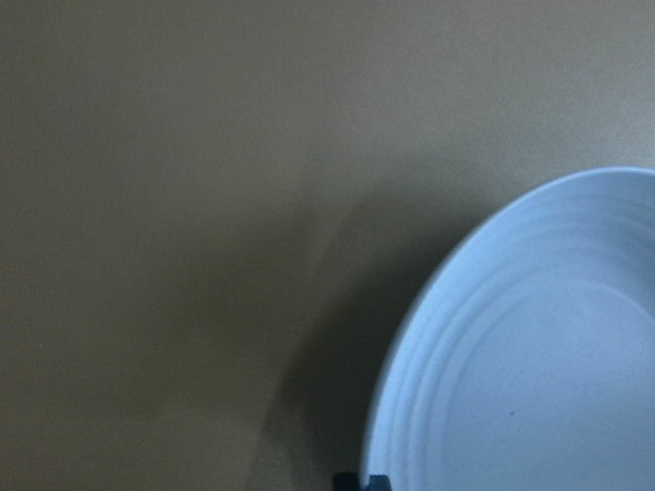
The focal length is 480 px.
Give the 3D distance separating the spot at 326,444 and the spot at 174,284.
About 86 millimeters apart.
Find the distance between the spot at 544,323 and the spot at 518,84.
About 107 millimeters, straight-line.
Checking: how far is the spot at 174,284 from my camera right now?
About 169 millimeters.
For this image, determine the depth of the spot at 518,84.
Looks like 215 millimeters.
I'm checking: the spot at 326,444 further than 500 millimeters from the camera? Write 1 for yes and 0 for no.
0
